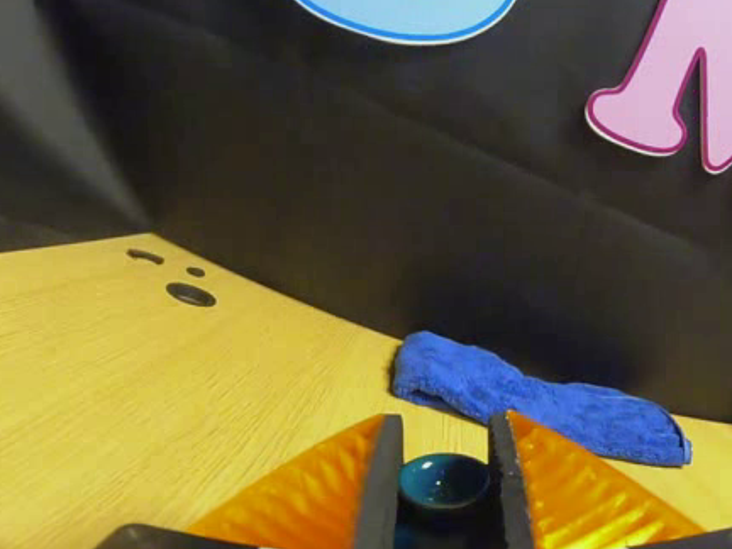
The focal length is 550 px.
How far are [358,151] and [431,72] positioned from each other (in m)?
0.137

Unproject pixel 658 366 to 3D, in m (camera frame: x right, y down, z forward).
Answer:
(0.385, 0.160, 0.666)

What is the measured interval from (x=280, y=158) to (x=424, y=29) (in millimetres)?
249

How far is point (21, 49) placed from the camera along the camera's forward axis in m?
0.591

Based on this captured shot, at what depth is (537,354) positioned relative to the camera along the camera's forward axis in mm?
690

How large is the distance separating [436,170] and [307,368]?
0.958 feet

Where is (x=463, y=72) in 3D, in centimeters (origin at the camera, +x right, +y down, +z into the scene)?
(10.5, -25.5, 56.8)

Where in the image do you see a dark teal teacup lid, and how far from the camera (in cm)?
[446, 490], 13.3 cm

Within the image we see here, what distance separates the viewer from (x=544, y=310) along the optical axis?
2.172ft

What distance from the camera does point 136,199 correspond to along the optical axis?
2.454 feet

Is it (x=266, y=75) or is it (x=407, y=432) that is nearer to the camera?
(x=407, y=432)

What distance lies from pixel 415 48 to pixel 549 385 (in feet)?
1.647

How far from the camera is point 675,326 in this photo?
0.636 metres

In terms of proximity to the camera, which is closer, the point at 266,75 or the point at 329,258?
the point at 266,75

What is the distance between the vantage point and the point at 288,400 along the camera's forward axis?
471 mm

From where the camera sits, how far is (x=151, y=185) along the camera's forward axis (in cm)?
73.0

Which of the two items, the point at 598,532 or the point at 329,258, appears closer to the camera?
the point at 598,532

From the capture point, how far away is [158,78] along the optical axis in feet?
2.088
